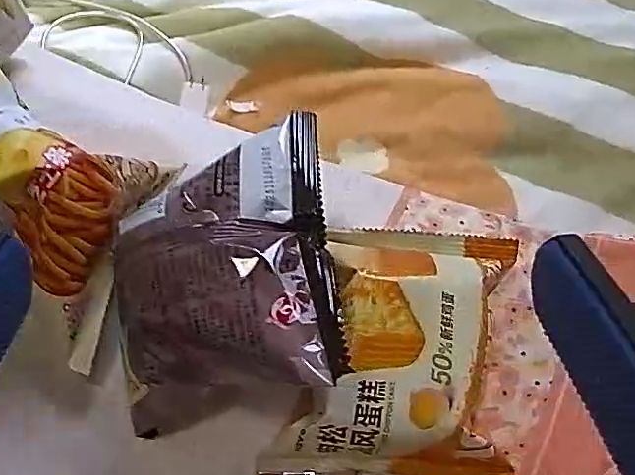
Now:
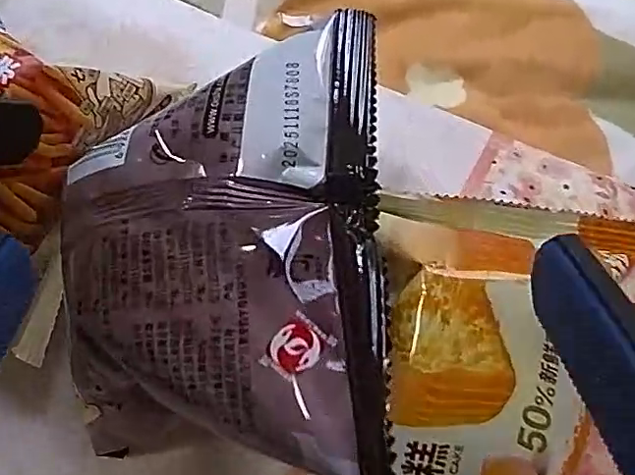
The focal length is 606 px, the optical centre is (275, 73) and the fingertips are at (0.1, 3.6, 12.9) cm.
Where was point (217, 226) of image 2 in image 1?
[231, 248]
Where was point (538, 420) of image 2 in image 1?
[443, 364]
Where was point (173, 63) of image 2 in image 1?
[165, 149]
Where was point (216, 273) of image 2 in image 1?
[234, 274]
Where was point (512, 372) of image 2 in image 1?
[421, 333]
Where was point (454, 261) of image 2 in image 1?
[377, 267]
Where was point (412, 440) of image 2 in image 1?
[361, 379]
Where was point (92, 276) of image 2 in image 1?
[150, 286]
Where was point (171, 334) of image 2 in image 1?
[209, 312]
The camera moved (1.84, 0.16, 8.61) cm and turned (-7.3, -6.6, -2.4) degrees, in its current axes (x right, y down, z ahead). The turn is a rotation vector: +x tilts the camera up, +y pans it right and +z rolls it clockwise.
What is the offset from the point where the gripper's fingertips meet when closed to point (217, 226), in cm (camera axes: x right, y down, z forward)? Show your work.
Match in image 1: (231, 248)
Lens distortion: small
Without the rotation = (231, 248) rotated by (7.3, 6.6, 2.4) degrees = (296, 166)
Shift in x = 296 - 217 = 79 px
Pixels from centre = 296 - 275 = 21 px
Depth = (focal length * move right - pixels from centre * move ahead) / shift = (606 * 1.84 - 21 * 8.61) / 79 = (1115.04 - 180.81) / 79 = 934.23 / 79 = 11.8 cm
Right of the camera = (x - centre x) * depth / focal length = (217 - 275) * 11.8 / 606 = -1.1 cm
Down from the camera = (y - centre y) * depth / focal length = (226 - 73) * 11.8 / 606 = 3.0 cm
From the fingertips = (right, down, depth) - fingertips = (-1.1, 3.0, 11.8) - (0.1, 3.6, 12.9) = (-1.2, -0.6, -1.1) cm
Between the fingers? yes
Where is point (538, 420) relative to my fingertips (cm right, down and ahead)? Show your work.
Match in image 1: (443, 364)
Lens distortion: too large to triangulate
Depth: about 12.0 cm
Right of the camera: about 6.4 cm
Down from the camera: about 8.5 cm
From the fingertips = (right, down, depth) - fingertips = (6.4, 8.5, 12.0) - (0.1, 3.6, 12.9) = (6.3, 4.9, -0.9) cm
Between the fingers? no
